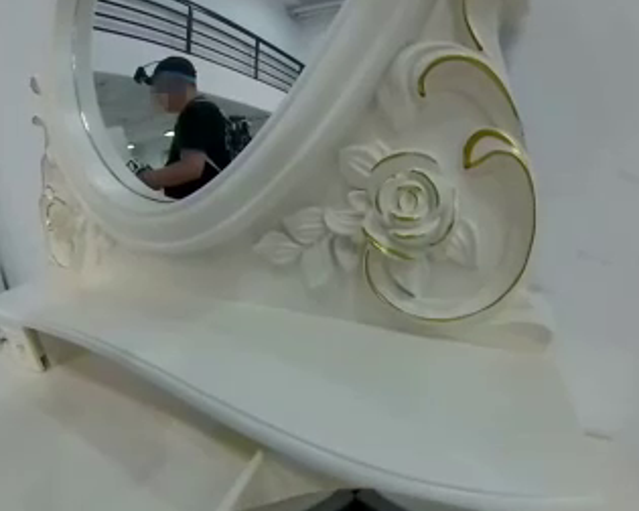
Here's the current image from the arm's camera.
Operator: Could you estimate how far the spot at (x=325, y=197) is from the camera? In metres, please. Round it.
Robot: around 0.23 m
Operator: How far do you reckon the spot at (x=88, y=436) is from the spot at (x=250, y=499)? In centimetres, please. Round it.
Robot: around 22 cm
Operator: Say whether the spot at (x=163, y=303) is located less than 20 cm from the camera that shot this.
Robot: nope
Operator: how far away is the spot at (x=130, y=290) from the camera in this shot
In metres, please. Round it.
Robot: around 0.36 m
